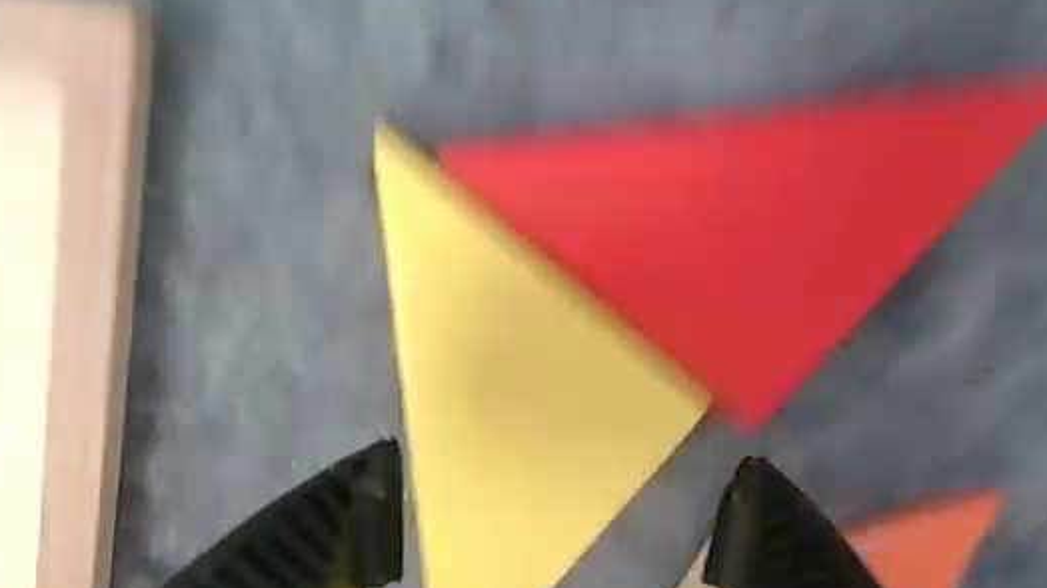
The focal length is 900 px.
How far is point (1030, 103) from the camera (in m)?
0.138
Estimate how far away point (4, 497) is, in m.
0.156
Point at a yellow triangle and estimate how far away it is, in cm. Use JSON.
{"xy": [514, 387], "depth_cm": 14.6}
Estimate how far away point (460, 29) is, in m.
0.143
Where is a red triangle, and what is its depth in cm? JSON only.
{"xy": [752, 239], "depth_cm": 14.3}
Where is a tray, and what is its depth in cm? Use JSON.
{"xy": [90, 351], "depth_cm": 14.6}
